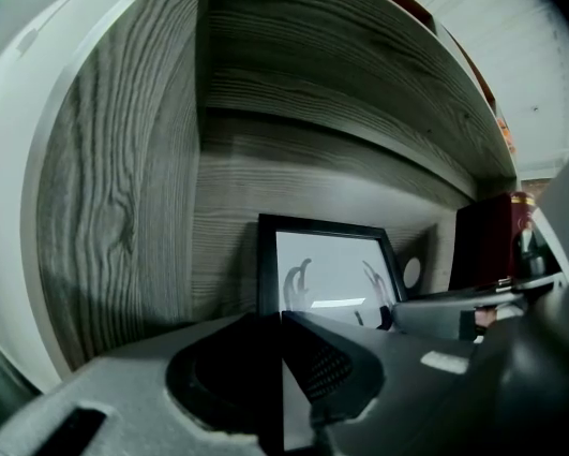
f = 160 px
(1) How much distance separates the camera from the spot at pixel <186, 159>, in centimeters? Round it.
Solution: 11 cm
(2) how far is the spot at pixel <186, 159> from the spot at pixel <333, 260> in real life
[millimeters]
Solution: 145 mm
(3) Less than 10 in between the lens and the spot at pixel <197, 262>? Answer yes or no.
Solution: yes
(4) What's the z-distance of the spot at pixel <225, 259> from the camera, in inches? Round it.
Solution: 6 in
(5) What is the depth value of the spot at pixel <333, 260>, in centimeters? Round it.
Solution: 14 cm
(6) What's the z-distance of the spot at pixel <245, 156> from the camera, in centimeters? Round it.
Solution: 15 cm
